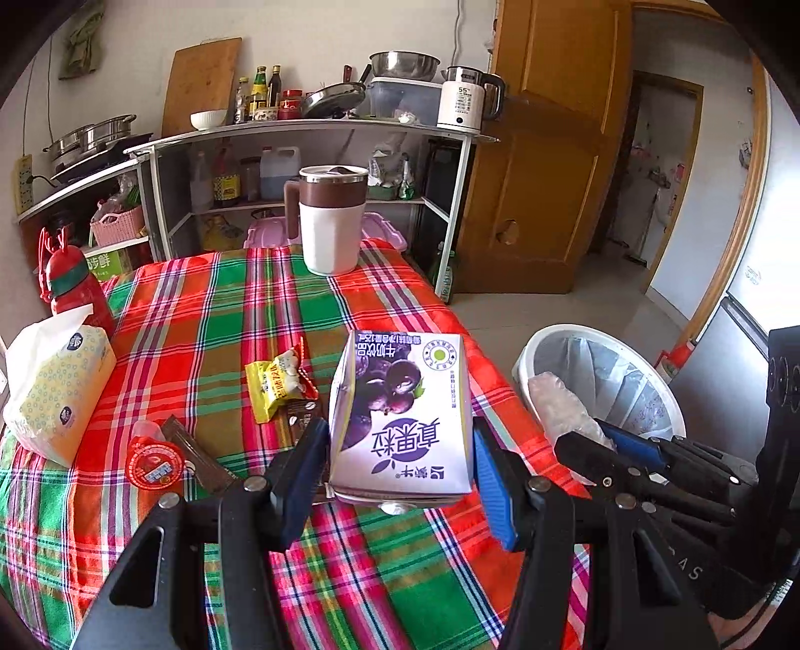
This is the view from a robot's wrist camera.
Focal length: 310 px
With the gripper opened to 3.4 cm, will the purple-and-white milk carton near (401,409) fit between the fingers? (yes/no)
no
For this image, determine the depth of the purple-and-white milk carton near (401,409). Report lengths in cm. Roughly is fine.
11
